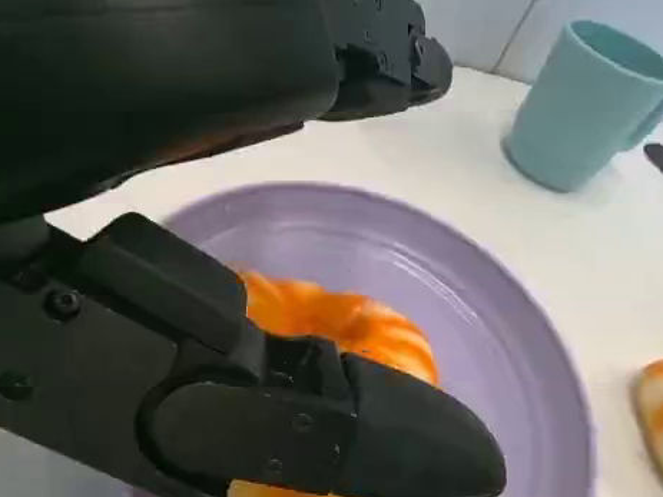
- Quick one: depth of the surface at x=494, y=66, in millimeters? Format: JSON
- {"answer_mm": 457}
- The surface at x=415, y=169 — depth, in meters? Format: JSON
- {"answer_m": 0.350}
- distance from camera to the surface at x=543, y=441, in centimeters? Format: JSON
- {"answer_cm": 22.8}
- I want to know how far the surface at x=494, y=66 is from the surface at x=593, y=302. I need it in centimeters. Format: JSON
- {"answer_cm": 23.2}
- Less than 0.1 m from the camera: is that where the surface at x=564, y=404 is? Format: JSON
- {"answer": false}
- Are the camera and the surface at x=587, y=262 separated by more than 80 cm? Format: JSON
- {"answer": false}
